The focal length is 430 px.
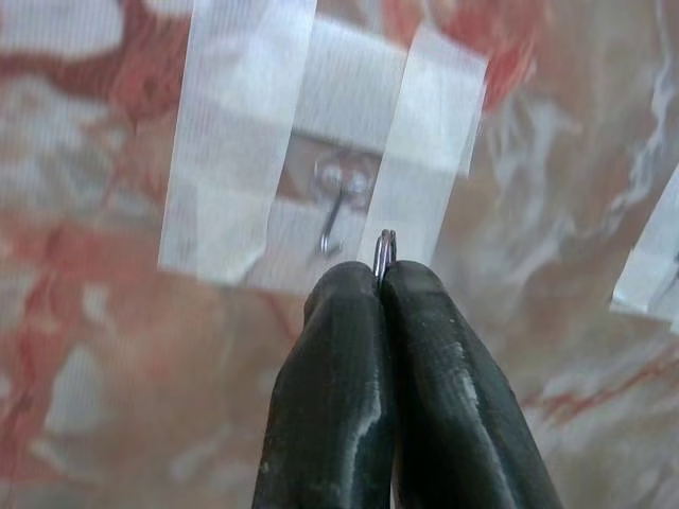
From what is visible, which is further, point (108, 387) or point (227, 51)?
point (108, 387)

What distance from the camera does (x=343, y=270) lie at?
8.7cm

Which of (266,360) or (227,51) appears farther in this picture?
(266,360)

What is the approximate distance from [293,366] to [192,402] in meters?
0.104

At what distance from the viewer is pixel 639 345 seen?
0.217 meters

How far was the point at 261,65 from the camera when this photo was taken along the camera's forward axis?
0.122m

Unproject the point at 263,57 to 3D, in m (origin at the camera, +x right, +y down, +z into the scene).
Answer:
(-0.021, -0.055, 0.122)

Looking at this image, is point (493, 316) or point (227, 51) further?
point (493, 316)

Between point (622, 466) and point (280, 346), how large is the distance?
8.85 inches

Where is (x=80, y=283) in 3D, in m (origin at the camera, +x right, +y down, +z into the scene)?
(-0.075, 0.010, 0.126)

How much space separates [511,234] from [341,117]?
0.282ft

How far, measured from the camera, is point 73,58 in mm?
108

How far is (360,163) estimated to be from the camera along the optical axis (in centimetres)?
14.2

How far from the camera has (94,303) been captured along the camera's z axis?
5.08 inches

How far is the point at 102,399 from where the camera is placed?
140 mm

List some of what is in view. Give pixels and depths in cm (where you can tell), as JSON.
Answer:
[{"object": "small metal hook", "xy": [332, 217], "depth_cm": 14.4}, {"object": "thin metal key ring", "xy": [384, 248]}]

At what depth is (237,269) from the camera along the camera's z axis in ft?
0.456

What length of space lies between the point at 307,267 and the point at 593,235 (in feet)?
0.424
